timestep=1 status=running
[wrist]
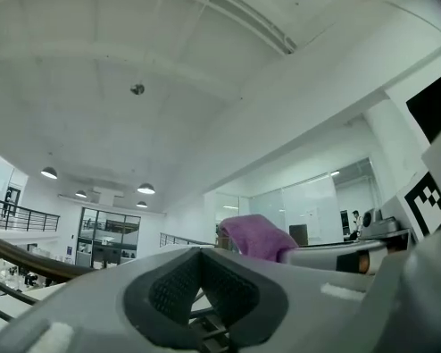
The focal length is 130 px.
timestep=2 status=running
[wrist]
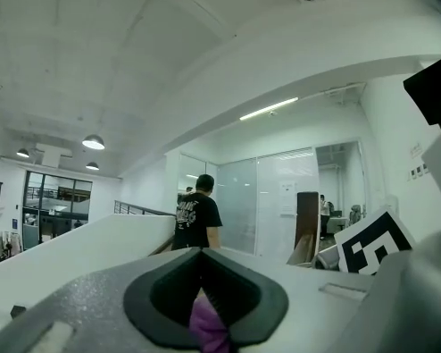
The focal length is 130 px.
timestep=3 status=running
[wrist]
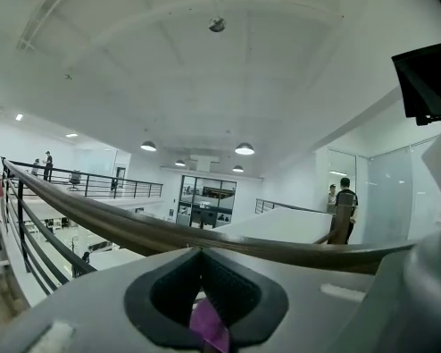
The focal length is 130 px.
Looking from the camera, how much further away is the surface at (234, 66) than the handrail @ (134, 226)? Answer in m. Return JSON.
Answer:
{"result_m": 2.17}
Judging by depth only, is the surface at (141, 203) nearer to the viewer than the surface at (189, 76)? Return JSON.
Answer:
{"result": false}
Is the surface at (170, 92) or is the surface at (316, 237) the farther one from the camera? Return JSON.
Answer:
{"result": "surface at (170, 92)"}
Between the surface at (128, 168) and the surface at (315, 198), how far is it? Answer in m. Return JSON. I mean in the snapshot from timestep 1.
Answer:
{"result_m": 6.00}
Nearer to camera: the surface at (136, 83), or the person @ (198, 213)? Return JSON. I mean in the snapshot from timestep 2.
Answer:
{"result": "person @ (198, 213)"}
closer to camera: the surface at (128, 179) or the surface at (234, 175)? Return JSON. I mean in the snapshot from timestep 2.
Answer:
{"result": "surface at (234, 175)"}
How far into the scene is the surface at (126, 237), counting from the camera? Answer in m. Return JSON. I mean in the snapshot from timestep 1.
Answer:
{"result_m": 5.76}
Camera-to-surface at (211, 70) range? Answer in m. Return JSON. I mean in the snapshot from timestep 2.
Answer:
{"result_m": 1.70}
